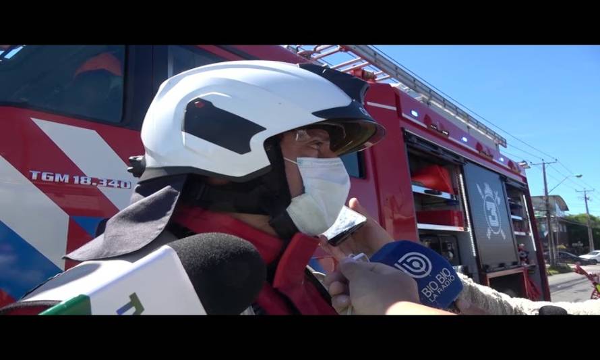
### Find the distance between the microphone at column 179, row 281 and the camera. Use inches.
19.5in

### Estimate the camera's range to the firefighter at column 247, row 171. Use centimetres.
72.2cm

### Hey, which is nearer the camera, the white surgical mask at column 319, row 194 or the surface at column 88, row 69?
the white surgical mask at column 319, row 194

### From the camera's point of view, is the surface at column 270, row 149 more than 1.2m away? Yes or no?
no

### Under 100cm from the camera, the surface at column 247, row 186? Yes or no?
yes

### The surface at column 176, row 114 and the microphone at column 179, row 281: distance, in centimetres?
30.9cm

